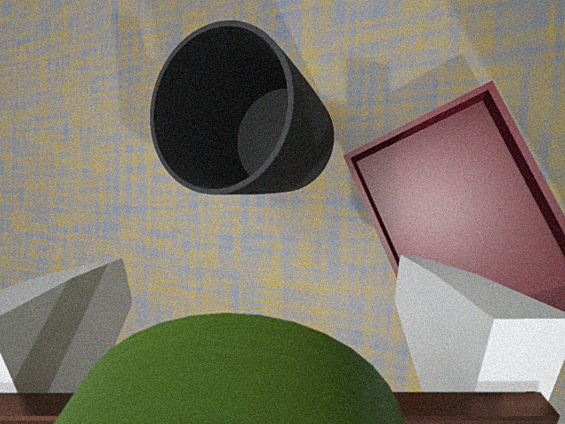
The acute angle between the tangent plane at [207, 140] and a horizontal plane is 87 degrees.
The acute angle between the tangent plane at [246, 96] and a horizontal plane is 85 degrees.
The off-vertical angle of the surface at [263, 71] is 4 degrees.
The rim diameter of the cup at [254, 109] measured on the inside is 5.2 cm.
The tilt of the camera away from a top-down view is 24 degrees.
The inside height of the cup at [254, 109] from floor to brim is 5.2 cm.
